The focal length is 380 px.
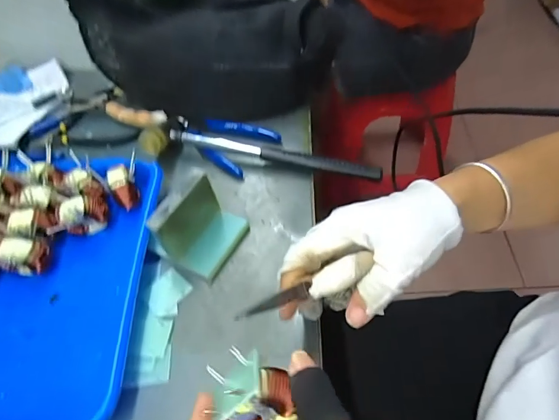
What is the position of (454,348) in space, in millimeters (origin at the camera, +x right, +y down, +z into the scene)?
(222, 175, 469)

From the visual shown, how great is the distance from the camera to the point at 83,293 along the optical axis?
1.147ft

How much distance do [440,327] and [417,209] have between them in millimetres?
303

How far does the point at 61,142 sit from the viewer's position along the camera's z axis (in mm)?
466

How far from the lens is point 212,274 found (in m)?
0.35

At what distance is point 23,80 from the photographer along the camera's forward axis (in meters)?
0.53

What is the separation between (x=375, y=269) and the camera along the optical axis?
0.782 ft

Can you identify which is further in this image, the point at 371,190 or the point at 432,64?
the point at 371,190

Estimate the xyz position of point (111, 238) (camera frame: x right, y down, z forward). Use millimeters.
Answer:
(-156, 27, 373)

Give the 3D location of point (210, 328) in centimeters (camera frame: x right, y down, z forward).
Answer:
(-5.6, 9.8, 32.3)

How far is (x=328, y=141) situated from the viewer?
3.275 ft

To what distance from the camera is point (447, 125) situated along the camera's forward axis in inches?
39.43

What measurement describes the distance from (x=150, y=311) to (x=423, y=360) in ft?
1.10

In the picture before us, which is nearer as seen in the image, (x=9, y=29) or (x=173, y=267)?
(x=173, y=267)

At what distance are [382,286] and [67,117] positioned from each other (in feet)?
1.40

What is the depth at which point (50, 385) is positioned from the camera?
0.30 metres

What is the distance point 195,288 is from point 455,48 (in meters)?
0.77

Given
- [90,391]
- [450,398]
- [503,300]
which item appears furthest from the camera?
[503,300]

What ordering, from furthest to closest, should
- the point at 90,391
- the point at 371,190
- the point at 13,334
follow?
1. the point at 371,190
2. the point at 13,334
3. the point at 90,391

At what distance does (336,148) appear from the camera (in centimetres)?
103.0

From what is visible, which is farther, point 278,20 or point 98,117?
point 98,117

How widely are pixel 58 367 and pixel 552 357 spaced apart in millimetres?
404

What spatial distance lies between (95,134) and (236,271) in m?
0.26
